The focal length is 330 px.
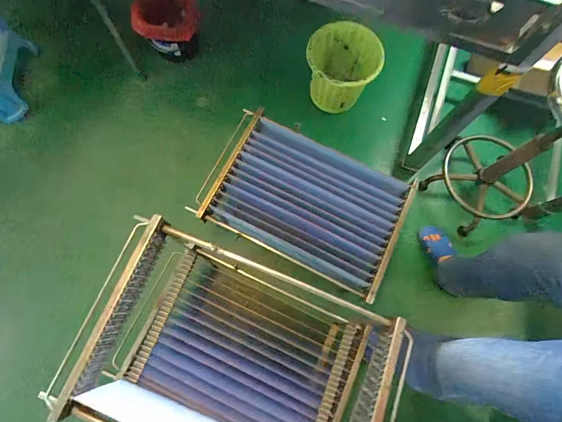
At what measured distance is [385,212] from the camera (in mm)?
1011

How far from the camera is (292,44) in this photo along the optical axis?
49.62 inches

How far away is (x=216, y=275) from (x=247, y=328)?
168 mm

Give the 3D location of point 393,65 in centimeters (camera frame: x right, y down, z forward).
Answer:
(45.0, -58.4, 133.8)

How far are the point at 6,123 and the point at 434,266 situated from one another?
1.649m

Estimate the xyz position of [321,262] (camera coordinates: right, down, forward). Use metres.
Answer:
(0.120, 0.152, 0.983)

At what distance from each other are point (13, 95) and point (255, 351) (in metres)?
1.187

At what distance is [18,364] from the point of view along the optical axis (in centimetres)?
131.0

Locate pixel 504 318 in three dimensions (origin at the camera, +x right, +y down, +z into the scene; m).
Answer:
(0.733, 0.354, 1.094)

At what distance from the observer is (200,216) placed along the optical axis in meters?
1.011

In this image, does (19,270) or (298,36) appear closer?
(298,36)

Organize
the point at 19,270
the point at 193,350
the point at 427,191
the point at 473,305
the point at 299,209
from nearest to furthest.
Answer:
the point at 193,350, the point at 299,209, the point at 473,305, the point at 427,191, the point at 19,270

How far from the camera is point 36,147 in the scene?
1339 millimetres

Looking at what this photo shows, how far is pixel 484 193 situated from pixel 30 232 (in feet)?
6.051

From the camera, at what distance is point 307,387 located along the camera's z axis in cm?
86.5

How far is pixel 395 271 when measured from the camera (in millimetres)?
1216

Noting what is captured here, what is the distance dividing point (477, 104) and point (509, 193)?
0.340 m

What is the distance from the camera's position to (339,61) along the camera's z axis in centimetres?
138.8

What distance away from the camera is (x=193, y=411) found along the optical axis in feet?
2.633

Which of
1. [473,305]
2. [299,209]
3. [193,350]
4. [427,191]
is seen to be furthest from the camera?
[427,191]

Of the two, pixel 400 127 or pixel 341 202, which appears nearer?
pixel 341 202

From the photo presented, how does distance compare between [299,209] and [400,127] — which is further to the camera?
[400,127]

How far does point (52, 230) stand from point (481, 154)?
183.2 centimetres
